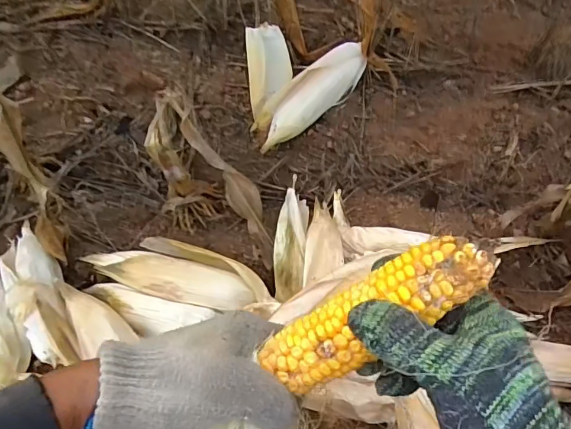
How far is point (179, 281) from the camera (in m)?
0.708
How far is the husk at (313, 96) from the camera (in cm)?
86.5
